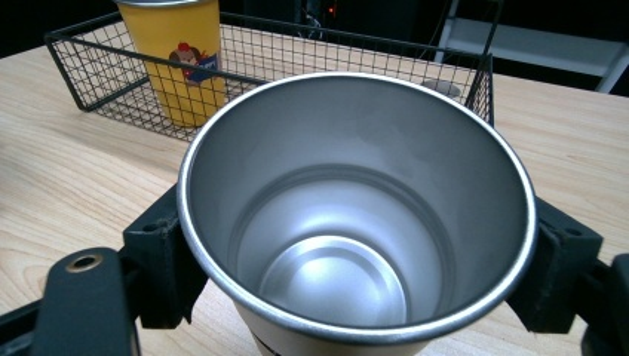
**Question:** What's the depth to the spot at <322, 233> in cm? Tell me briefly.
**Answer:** Estimated at 13.0cm.

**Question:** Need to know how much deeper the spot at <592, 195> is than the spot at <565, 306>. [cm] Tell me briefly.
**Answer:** Something like 18.9cm.

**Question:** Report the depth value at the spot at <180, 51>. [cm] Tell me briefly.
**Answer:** Close to 26.0cm.

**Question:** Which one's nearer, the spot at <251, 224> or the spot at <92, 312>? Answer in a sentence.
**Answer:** The spot at <92, 312> sits closer.

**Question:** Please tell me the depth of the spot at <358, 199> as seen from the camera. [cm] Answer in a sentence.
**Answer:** The camera is 12.3cm from the spot at <358, 199>.

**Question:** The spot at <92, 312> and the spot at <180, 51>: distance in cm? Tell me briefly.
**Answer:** About 25.5cm.

